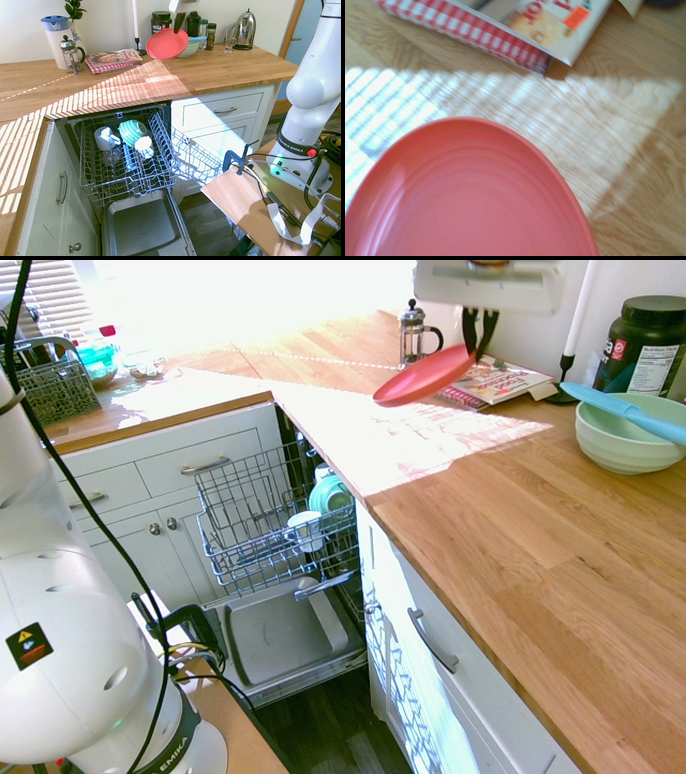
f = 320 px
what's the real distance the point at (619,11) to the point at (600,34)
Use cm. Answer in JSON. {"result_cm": 4.1}
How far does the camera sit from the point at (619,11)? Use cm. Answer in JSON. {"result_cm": 40.5}
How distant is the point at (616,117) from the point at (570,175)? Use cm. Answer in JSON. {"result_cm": 8.3}
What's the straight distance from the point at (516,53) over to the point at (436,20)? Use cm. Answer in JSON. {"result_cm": 10.7}
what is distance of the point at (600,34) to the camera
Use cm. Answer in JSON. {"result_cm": 39.6}
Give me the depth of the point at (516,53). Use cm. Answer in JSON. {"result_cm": 37.0}
